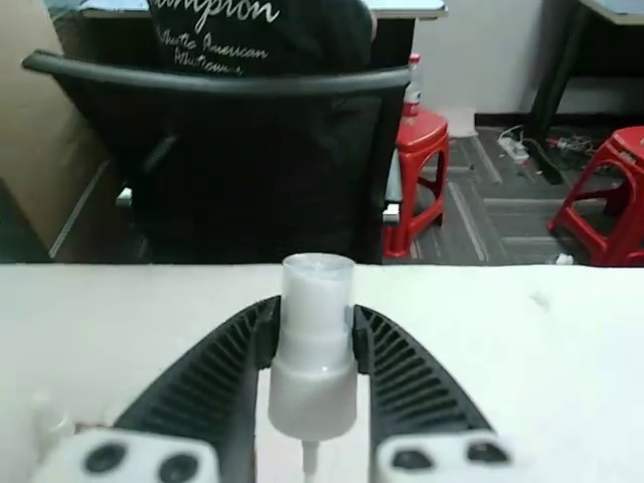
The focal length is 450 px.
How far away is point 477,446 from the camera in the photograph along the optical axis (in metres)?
0.077

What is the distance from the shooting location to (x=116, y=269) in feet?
1.858

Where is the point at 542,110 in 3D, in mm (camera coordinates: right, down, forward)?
(949, -592, 2053)

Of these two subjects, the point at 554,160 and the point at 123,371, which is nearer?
the point at 123,371

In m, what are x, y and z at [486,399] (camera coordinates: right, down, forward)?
(0.149, 0.153, 0.441)

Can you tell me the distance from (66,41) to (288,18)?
3.324 ft

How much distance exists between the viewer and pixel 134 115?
637 millimetres

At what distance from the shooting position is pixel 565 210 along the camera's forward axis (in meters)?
1.554

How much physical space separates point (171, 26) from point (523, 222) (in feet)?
4.420

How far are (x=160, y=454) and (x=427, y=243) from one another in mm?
1541

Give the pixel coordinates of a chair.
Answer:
[252, 130]

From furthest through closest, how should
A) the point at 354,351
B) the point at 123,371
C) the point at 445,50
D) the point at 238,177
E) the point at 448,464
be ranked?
the point at 445,50
the point at 238,177
the point at 123,371
the point at 354,351
the point at 448,464

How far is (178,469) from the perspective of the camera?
70mm

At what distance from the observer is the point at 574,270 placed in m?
0.562

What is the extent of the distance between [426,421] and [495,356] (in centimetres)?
42.3

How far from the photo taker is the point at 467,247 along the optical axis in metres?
1.558

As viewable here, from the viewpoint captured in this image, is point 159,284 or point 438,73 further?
point 438,73

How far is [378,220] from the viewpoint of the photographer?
828 mm
